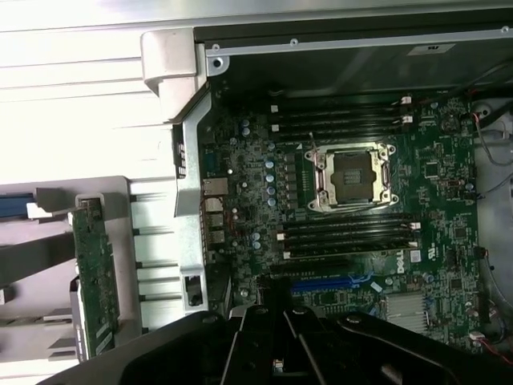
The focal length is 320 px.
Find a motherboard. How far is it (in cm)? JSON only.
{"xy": [345, 196], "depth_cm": 35.0}
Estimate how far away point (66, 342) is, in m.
0.352
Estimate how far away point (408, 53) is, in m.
0.244
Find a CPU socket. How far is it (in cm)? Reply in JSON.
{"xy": [351, 170], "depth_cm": 35.0}
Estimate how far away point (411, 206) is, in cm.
35.4
